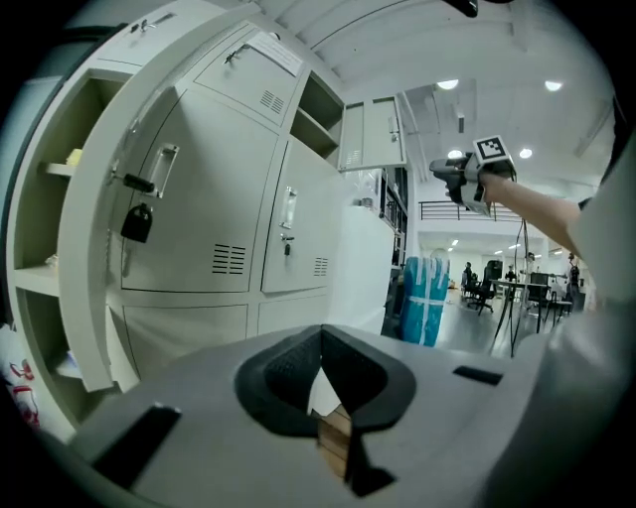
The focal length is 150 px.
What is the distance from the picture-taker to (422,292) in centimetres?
122.3

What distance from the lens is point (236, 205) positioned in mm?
289

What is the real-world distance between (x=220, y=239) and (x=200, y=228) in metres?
0.045

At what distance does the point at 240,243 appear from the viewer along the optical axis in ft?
1.002

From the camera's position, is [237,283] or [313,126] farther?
[313,126]

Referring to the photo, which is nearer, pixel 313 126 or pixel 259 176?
pixel 259 176

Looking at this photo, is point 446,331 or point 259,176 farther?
point 446,331

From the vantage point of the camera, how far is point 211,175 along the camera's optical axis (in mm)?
243

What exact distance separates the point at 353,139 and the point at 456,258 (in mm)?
6597

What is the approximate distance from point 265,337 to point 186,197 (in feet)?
0.962

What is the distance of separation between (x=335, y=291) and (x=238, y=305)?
14.27 inches

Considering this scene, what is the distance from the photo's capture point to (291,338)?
8.7 cm

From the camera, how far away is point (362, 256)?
598 mm

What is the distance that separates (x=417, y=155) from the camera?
4220 mm

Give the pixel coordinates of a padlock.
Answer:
(137,220)

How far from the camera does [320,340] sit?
100 mm

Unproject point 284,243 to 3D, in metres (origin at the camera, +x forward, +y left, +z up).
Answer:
(0.381, 0.089, 0.021)

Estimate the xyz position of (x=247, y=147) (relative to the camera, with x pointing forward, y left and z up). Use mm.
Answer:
(288, 166, 245)
